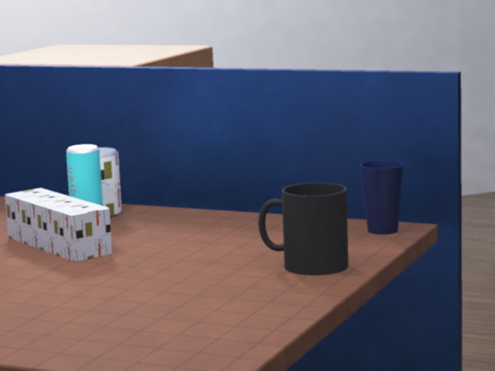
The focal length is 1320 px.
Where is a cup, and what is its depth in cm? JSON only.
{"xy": [382, 195], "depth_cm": 201.4}
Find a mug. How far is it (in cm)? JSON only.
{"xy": [311, 228], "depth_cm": 180.9}
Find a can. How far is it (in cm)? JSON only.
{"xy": [84, 173], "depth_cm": 210.5}
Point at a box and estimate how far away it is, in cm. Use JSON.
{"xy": [59, 224], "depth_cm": 195.9}
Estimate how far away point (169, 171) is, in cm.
236.8
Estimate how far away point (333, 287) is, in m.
1.76
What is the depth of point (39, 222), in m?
2.01
